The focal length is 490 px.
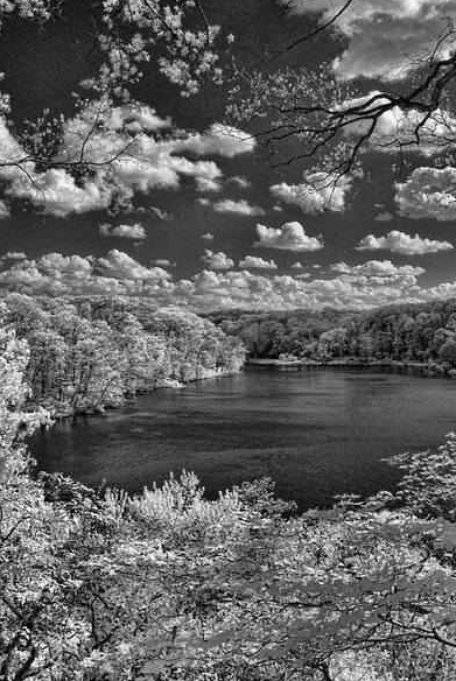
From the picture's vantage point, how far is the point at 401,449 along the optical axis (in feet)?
94.7

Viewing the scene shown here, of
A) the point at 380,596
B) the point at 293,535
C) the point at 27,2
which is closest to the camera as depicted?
the point at 27,2

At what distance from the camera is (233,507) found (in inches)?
598

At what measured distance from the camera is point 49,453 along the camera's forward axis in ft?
93.3

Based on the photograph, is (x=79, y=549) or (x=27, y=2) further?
(x=79, y=549)

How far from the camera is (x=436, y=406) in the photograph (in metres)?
43.5

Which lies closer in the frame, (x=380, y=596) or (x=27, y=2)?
(x=27, y=2)

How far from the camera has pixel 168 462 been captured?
26.7 meters

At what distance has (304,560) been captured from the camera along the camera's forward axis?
7.26m

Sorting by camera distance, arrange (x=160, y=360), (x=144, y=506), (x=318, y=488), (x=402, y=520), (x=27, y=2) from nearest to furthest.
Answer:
(x=27, y=2), (x=402, y=520), (x=144, y=506), (x=318, y=488), (x=160, y=360)

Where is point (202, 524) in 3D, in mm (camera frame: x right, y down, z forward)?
(-633, 4503, 12421)

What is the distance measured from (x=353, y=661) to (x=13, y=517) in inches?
256

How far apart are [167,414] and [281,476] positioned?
19133 mm

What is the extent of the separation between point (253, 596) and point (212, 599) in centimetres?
69

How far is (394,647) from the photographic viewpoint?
7089 millimetres

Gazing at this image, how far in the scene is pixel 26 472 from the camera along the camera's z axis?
18.5 m

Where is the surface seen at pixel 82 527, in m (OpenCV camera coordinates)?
(-2.65, 3.39, 9.19)

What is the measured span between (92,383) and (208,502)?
26727mm

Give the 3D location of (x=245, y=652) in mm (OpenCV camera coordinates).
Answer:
(164, 2927, 4817)

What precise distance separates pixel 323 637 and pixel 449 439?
2618cm

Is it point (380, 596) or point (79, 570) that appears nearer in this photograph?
point (380, 596)

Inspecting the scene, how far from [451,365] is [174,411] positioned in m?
53.8

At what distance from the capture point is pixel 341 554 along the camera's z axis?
8.10 m
